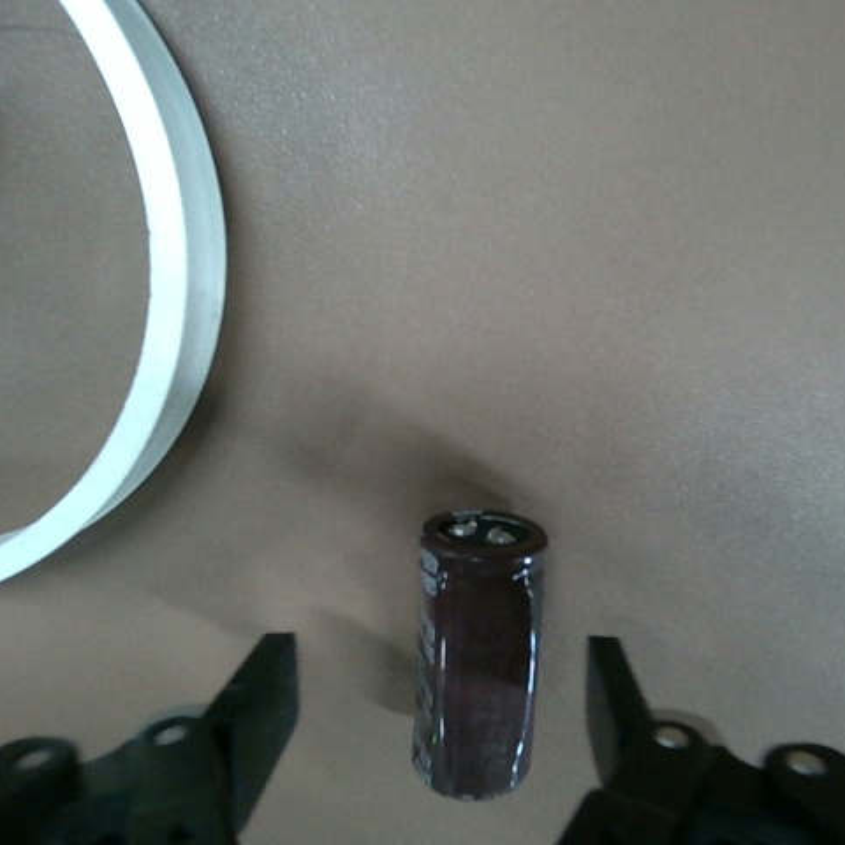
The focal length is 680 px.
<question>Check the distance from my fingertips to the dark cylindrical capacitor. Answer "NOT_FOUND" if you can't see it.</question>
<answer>2.3 centimetres</answer>
